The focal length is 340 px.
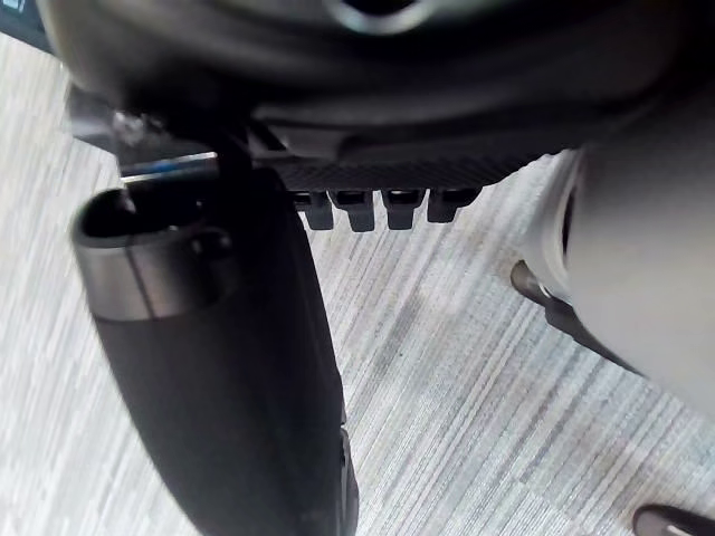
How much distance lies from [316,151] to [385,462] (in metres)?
0.69

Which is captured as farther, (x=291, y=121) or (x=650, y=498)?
(x=650, y=498)

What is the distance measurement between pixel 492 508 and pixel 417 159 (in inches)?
25.62

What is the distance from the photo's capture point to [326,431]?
0.237 feet

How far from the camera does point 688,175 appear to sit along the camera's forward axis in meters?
0.07

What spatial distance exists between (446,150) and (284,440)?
0.06 m

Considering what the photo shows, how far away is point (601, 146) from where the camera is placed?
9.1 cm

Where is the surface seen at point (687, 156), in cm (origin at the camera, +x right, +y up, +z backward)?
(6.9, 2.5, -7.2)

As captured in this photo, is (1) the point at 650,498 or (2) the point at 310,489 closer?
(2) the point at 310,489

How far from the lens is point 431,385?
60.2 centimetres

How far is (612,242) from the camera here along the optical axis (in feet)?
0.32

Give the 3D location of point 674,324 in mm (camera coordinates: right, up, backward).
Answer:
(80, -14, -87)

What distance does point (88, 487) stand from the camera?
117.3 centimetres

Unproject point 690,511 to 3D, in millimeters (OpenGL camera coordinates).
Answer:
(430, -319, -429)

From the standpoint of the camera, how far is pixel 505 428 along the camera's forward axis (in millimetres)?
541

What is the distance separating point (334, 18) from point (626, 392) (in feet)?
1.98

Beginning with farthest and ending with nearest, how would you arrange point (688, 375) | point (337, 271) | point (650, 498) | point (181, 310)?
point (337, 271) → point (650, 498) → point (688, 375) → point (181, 310)

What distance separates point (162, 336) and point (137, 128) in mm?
31

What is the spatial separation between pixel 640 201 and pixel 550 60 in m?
0.06

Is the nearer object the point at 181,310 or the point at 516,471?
the point at 181,310

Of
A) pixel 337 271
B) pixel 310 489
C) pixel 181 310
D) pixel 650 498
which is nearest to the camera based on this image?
pixel 181 310

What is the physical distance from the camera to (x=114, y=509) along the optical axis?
1.07 metres

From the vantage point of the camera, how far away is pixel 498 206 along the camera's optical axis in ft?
1.89
